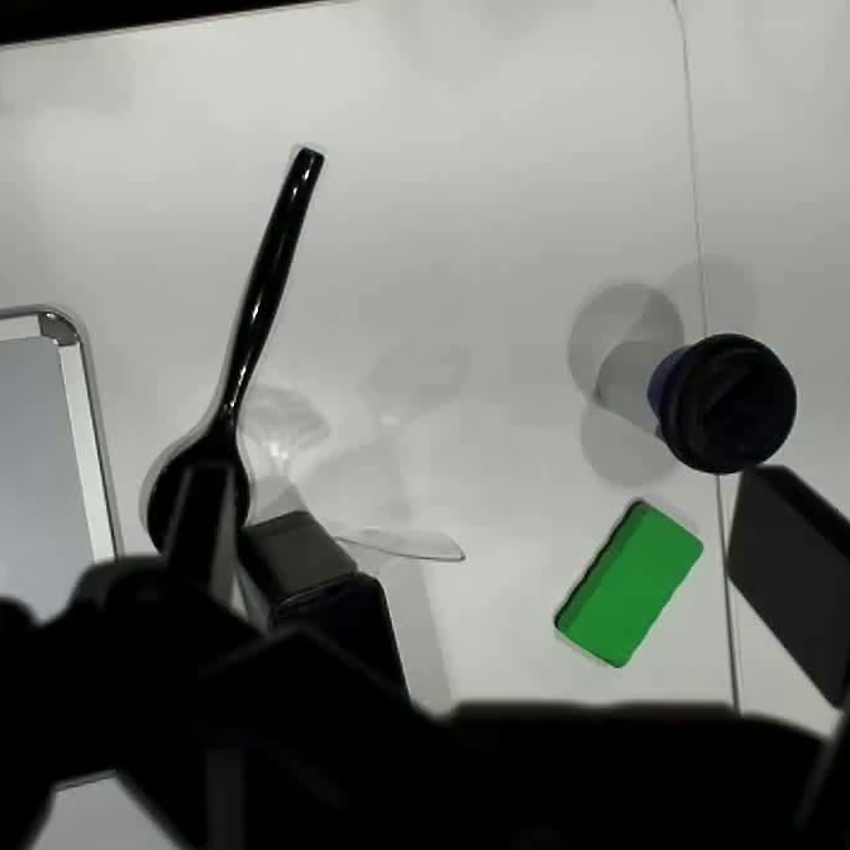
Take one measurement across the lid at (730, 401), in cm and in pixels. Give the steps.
Real size ≈ 7.8 cm
Opposite edges: (657, 426), (793, 381)
Size in the image = √((793 − 657)² + (426 − 381)²) = 143 px
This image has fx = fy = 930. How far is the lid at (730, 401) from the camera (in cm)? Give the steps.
Depth = focal length × real size ÷ size in the image = 930 × 7.8 ÷ 143 = 50.7 cm
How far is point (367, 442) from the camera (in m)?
0.569
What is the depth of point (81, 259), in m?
0.507
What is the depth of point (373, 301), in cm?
55.2
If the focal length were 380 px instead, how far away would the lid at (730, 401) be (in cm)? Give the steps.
Depth = focal length × real size ÷ size in the image = 380 × 7.8 ÷ 143 = 20.7 cm
